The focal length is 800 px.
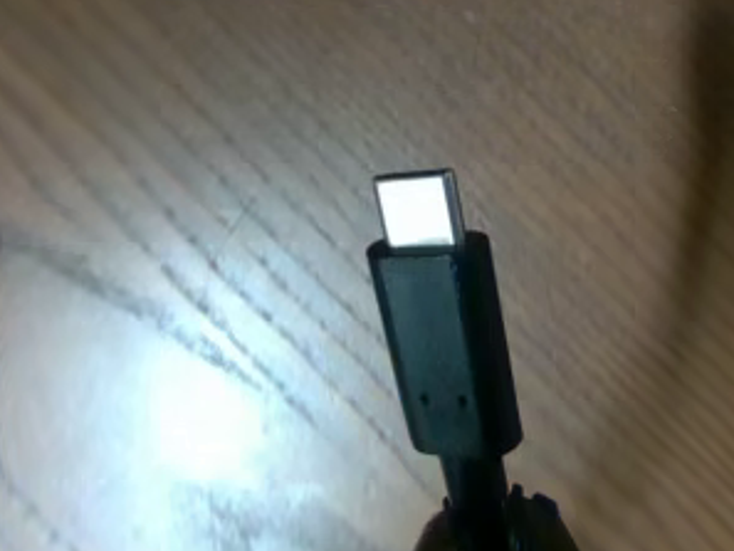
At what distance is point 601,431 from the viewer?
18.8 centimetres

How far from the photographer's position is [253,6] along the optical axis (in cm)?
18.0

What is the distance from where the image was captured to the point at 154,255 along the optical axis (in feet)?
0.651

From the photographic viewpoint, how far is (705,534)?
18.9 centimetres

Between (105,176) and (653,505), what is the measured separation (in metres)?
0.153

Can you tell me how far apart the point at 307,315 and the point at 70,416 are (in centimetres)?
6.8

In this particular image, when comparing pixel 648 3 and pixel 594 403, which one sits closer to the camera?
pixel 648 3

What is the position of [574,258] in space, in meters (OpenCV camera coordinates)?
(0.048, -0.004, 0.179)

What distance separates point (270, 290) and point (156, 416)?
0.149ft

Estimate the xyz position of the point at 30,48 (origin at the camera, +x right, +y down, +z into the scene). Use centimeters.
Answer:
(-7.5, -5.1, 19.2)

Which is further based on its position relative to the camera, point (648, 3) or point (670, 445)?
point (670, 445)

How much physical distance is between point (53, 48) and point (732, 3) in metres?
0.150

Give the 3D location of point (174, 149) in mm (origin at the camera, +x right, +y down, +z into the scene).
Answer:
(-43, -29, 191)

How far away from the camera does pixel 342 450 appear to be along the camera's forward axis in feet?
0.661

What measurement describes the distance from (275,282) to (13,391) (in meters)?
0.075

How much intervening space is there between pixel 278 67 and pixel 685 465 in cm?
13.3

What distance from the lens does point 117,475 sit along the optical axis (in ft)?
0.704

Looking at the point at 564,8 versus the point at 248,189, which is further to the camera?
the point at 248,189

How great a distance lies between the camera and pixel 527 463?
0.193 meters

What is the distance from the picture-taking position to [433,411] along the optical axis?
0.288 ft

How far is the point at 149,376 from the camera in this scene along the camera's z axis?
0.677 ft
